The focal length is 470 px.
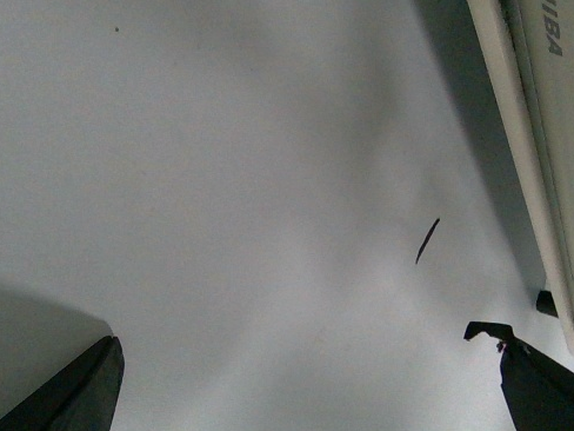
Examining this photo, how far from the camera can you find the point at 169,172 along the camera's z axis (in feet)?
0.334

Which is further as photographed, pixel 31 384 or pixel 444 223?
pixel 444 223

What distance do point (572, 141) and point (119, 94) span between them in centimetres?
14.3

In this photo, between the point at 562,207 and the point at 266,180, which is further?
the point at 562,207

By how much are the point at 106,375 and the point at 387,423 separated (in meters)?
0.151

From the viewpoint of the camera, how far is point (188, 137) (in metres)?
0.104

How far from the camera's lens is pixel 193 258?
10.9cm

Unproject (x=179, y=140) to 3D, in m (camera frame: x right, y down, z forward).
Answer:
(-0.024, -0.016, 0.102)

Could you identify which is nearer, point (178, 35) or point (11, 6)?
point (11, 6)

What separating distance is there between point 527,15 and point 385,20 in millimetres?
41

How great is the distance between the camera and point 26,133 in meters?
0.080

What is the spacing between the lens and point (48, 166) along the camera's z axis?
0.084 metres

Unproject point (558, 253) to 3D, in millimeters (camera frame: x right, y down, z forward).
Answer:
(129, 18, 229)

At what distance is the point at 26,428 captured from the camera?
0.066 metres

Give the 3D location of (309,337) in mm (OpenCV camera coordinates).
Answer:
(7, 39, 148)

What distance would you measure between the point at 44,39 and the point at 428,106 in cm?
13.7

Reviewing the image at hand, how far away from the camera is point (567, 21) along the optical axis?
0.121 meters

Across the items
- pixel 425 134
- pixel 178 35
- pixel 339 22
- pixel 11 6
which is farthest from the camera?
pixel 425 134

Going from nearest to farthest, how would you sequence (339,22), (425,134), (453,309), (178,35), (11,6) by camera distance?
(11,6)
(178,35)
(339,22)
(425,134)
(453,309)

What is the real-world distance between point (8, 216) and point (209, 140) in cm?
4.6

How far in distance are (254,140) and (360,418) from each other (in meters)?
0.123

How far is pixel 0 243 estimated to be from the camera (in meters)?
0.079

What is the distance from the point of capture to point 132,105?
0.093 metres
